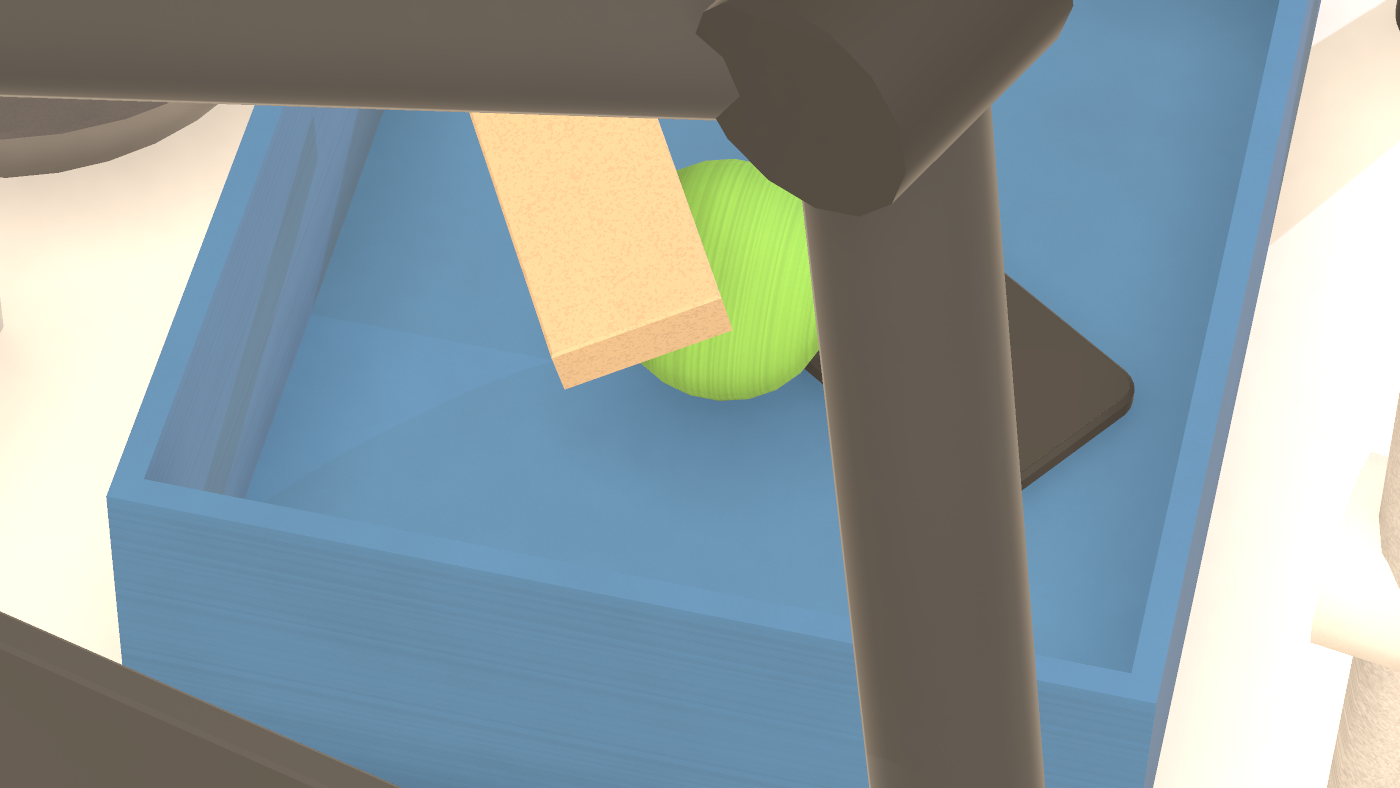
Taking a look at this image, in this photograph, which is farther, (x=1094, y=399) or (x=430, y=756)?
(x=1094, y=399)

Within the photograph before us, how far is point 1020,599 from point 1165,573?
1.126 feet

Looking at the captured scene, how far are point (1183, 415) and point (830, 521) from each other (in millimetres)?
120

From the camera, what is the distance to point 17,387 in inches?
67.33

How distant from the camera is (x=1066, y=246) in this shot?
1.75m

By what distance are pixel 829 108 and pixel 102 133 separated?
27.94 inches

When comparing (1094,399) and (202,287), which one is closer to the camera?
(202,287)

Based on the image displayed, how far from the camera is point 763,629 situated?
1510mm

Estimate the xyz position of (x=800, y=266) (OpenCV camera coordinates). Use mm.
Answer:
(31, -39, 1660)

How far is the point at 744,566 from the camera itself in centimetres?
166.9

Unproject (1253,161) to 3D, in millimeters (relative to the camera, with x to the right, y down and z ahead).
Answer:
(165, -69, 1622)

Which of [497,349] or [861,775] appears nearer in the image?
[861,775]

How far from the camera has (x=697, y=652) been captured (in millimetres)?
1525

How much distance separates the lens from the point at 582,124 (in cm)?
165.4

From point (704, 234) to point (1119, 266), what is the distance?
16.4 centimetres

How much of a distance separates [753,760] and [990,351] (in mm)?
449

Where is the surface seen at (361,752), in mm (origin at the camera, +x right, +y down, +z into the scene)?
(-99, 105, 1600)

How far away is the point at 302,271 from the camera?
5.583ft

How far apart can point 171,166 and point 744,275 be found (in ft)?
0.73

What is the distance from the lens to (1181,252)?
5.754 ft

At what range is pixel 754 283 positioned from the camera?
5.422 feet
